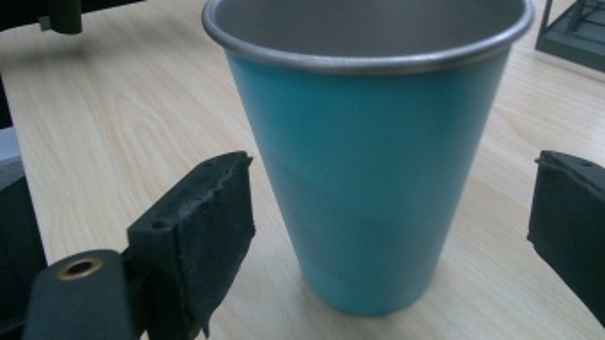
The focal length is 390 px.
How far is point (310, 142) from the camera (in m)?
0.094
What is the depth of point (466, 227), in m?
0.187
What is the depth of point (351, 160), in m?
0.096
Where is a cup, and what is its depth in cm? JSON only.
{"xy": [372, 137], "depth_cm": 9.0}
